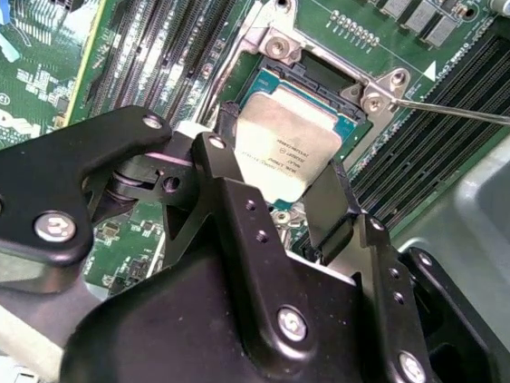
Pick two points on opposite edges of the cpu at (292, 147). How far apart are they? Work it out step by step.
True size ≈ 4.3 cm
Edges: (240, 114), (323, 167)
Size in the image = √((323 - 240)² + (167 - 114)²) = 98 px
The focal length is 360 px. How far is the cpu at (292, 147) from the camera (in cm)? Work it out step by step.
Distance from the camera = focal length · true size / size in the image = 360 · 4.3 / 98 = 15.8 cm
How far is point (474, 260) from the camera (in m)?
0.156
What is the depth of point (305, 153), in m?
0.150
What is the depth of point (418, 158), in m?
0.165
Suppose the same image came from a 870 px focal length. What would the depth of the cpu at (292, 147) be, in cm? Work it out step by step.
Distance from the camera = focal length · true size / size in the image = 870 · 4.3 / 98 = 38.2 cm
